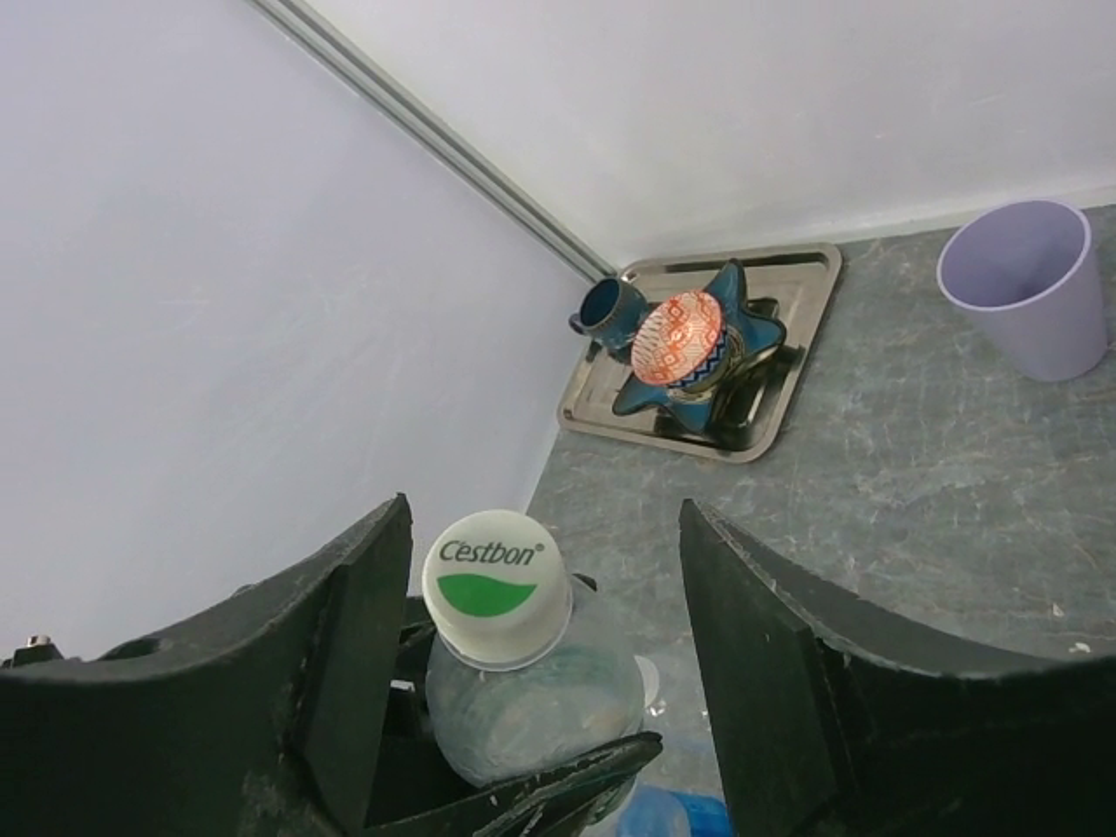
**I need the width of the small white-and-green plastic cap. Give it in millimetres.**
about 32 millimetres

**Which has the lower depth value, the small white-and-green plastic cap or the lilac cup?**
the small white-and-green plastic cap

